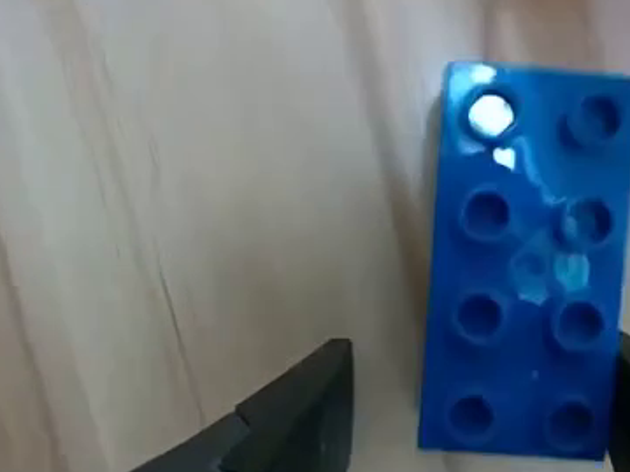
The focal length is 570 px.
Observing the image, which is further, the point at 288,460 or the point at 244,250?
the point at 244,250

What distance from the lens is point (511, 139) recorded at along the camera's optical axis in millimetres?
87

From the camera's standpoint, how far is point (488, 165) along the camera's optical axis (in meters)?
0.088

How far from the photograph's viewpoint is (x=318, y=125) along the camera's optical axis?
11.7 cm

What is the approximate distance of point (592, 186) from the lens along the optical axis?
0.277 ft

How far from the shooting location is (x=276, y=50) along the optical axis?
0.118 meters

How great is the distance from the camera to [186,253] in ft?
0.401

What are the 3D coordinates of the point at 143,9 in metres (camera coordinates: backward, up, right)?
(-0.123, 0.045, -0.034)

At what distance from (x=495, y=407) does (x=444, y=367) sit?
11 mm

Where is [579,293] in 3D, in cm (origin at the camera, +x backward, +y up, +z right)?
(-8.5, -0.9, 4.2)

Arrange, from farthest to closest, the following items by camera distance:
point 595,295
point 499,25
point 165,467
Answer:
point 499,25 > point 595,295 > point 165,467

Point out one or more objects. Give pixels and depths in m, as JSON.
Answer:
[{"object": "blue studded brick", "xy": [534, 265], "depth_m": 0.087}]

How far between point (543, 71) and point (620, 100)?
0.042 feet

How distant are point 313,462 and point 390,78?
0.075m

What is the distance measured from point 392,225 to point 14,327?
8.2 centimetres

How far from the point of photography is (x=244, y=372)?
12.0cm

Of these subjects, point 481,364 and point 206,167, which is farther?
point 206,167

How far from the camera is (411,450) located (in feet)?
0.376
